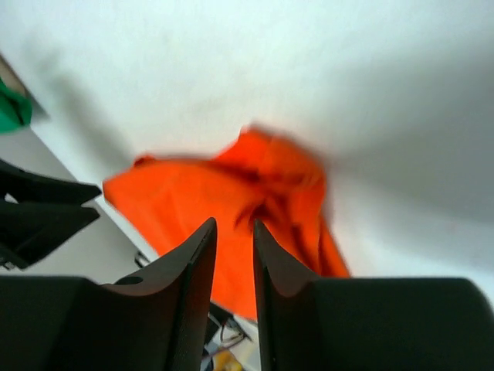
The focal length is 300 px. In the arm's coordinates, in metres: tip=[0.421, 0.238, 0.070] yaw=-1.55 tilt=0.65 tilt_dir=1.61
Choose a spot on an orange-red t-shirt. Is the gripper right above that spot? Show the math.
Orange-red t-shirt: pixel (217, 201)
Where the gripper would land: (284, 170)
Gap right in the image ~ -0.036 m
Gap up in the image ~ -0.035 m
Image right, in the arm's axes = (cos(yaw), sin(yaw)) = (cos(-1.55), sin(-1.55)) = (0.021, -1.000)
Image up, in the arm's axes = (-sin(yaw), cos(yaw)) = (1.000, 0.021)
Move = gap right * image right + gap up * image up = -0.036 * (0.021, -1.000) + (-0.035) * (1.000, 0.021) = (-0.036, 0.035) m
Goal = tip + move = (0.421, 0.238) + (-0.036, 0.035) = (0.385, 0.273) m
Distance to move = sqrt((-0.036)**2 + 0.035**2) = 0.050 m
Lined up (within 0.02 m)? 0.050 >= 0.02, so no
